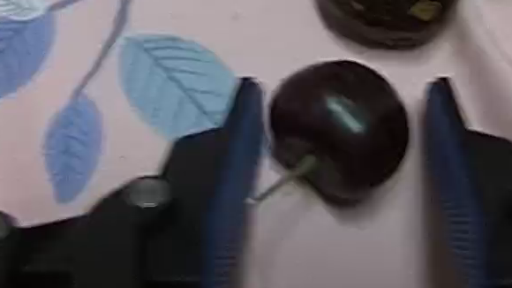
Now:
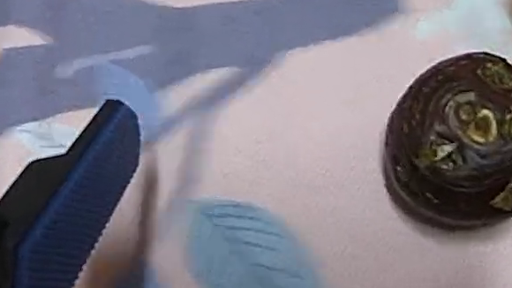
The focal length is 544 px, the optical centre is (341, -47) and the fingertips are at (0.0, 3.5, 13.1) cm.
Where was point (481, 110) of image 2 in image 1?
out of view
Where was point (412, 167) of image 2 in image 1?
out of view
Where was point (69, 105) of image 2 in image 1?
out of view
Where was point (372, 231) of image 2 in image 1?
[296, 50]
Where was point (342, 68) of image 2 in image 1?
out of view
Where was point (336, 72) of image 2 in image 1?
out of view
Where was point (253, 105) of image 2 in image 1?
out of view
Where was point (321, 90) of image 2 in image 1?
out of view
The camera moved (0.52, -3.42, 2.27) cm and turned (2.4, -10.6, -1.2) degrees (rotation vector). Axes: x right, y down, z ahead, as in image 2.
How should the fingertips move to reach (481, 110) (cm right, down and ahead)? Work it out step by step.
Same point in image 1: out of view, so can't triangulate
Depth ≈ 11.3 cm
Right of the camera ≈ 3.1 cm
Down from the camera ≈ 3.5 cm
From the fingertips = (right, down, depth) − fingertips = (3.1, 3.5, 11.3) − (0.0, 3.5, 13.1) = (3.1, 0.0, -1.8) cm
Is that point where the fingertips would close? maybe
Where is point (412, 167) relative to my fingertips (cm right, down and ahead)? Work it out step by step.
Same point in image 1: out of view, so can't triangulate
Depth ≈ 11.2 cm
Right of the camera ≈ 1.6 cm
Down from the camera ≈ 4.7 cm
From the fingertips = (right, down, depth) − fingertips = (1.6, 4.7, 11.2) − (0.0, 3.5, 13.1) = (1.6, 1.2, -1.9) cm
Is that point where the fingertips would close? yes
